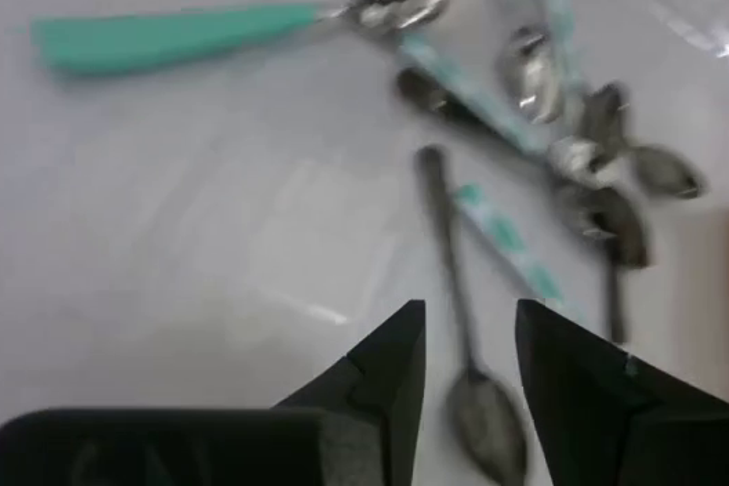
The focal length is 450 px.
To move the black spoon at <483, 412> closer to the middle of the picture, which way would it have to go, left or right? left
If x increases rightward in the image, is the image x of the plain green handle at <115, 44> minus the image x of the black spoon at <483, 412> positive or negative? negative
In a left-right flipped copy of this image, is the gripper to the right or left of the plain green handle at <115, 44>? left
